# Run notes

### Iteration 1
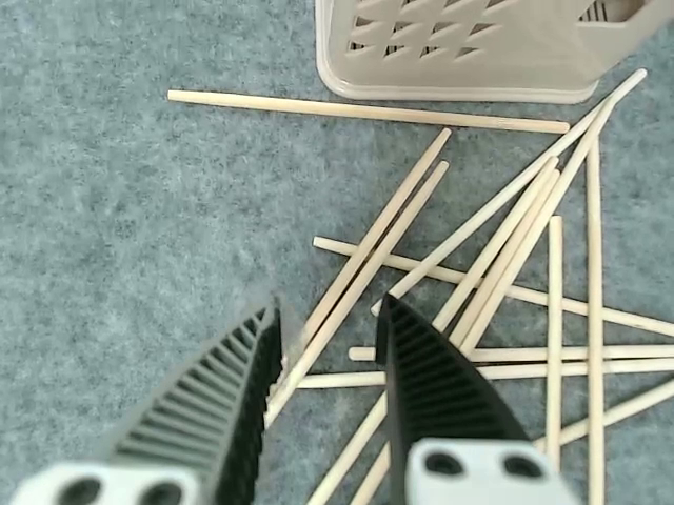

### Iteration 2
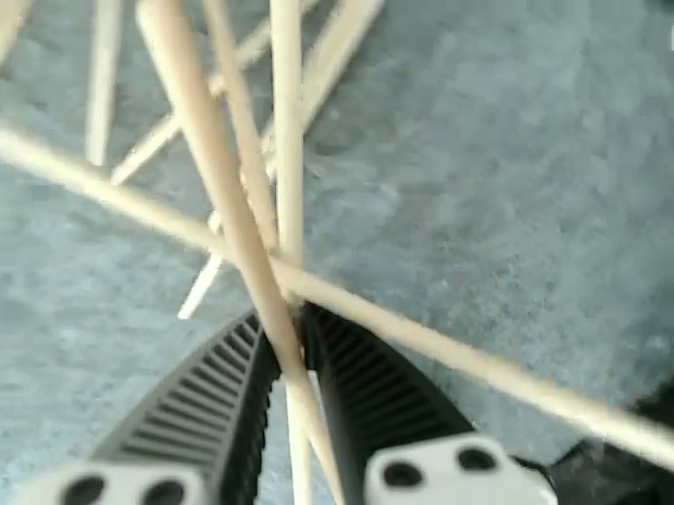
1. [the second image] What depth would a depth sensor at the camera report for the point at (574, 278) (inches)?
8.9 inches
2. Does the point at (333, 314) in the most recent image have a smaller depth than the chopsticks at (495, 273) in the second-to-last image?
yep
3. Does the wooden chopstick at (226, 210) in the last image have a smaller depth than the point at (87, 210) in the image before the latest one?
yep
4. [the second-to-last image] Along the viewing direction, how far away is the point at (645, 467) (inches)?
7.9 inches
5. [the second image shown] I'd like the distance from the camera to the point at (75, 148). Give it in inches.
8.9 inches
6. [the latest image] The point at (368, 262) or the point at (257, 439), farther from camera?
the point at (368, 262)
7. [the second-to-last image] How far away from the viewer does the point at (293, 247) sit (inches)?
8.2 inches
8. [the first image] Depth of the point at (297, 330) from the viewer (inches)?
7.9 inches
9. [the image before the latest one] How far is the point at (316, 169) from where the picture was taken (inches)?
8.5 inches
